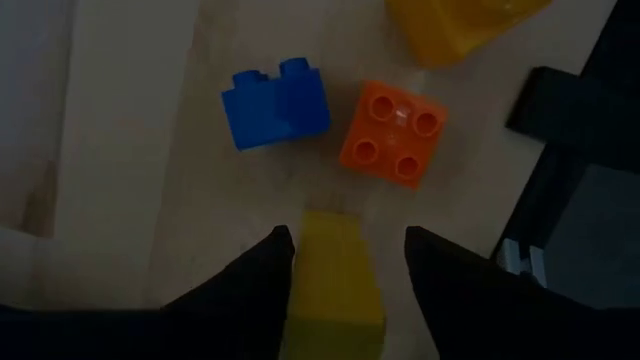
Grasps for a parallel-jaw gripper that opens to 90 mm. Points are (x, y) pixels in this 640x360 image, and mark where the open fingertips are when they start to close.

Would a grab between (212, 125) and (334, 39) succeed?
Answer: Yes

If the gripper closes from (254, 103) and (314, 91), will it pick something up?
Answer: No

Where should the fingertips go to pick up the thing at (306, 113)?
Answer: [[268, 38], [299, 160]]

